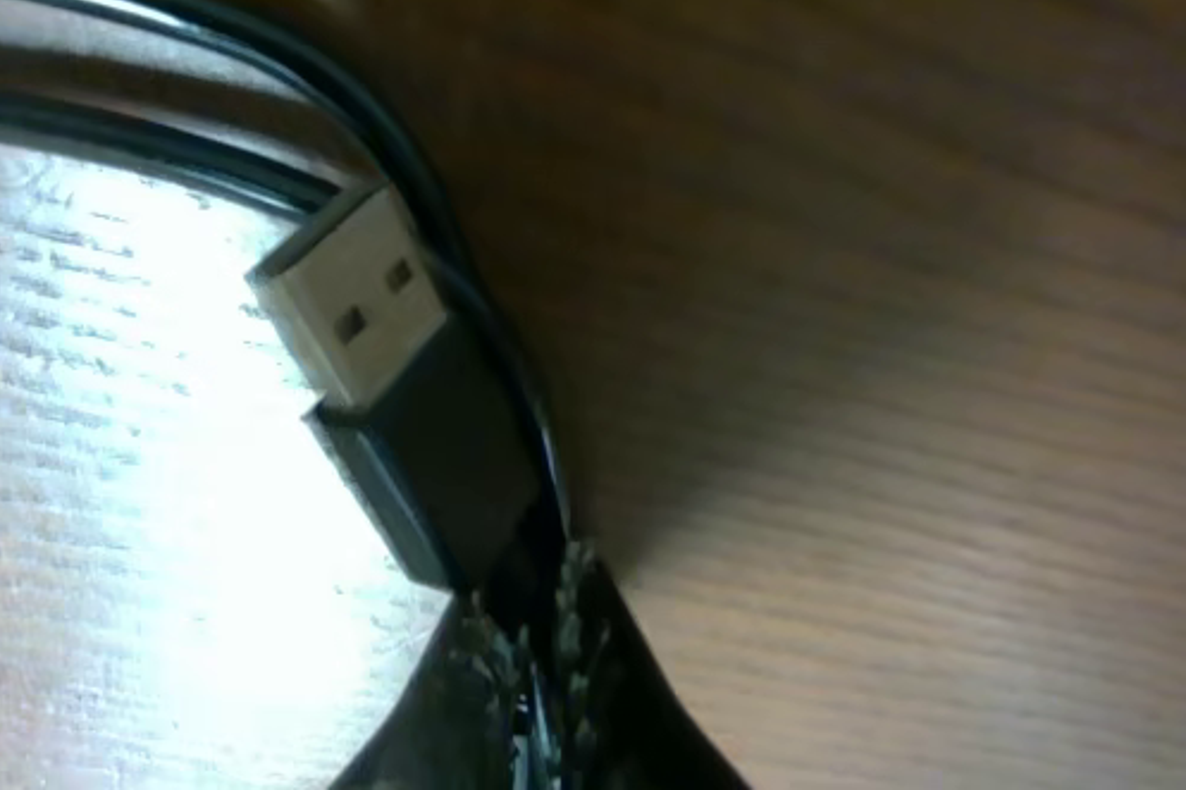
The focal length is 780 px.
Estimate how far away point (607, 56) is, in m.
0.065
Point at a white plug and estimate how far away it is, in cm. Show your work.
Pixel: (344, 287)
Edges: (311, 223), (404, 367)
Size in pixels = sqrt((404 - 311)**2 + (367 - 223)**2) = 171 px
Real size ~ 1.5 cm
Distance from the camera = focal length * real size / size in pixels = 780 * 1.5 / 171 = 6.8 cm
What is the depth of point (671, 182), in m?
0.071
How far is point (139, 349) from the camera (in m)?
0.079
